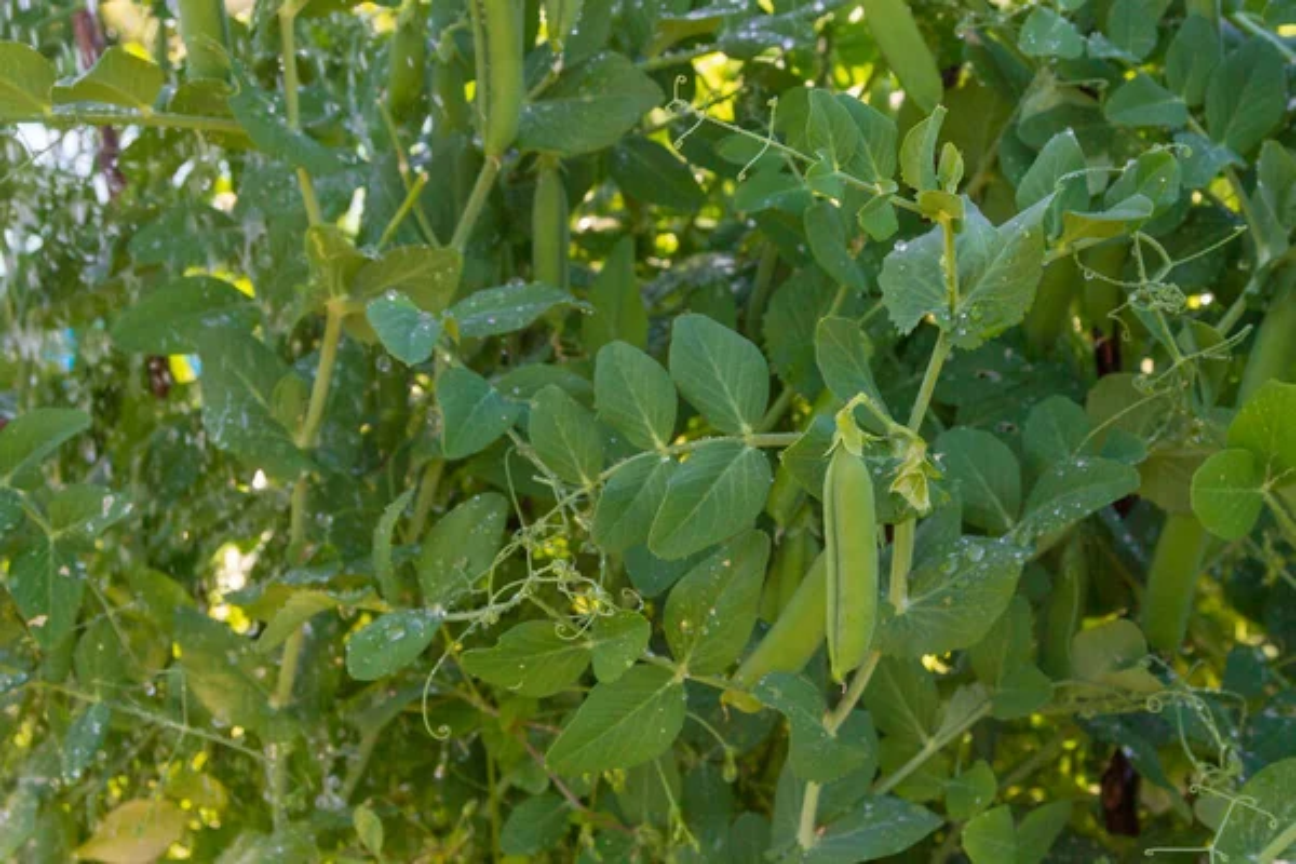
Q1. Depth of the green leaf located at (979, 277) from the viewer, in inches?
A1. roughly 29.4 in

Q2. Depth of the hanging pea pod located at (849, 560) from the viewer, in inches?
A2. roughly 28.6 in

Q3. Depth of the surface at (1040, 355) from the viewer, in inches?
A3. roughly 39.3 in

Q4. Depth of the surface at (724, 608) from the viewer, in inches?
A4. roughly 32.7 in

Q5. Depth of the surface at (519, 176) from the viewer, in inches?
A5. roughly 40.1 in

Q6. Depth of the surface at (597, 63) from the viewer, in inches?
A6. roughly 36.9 in

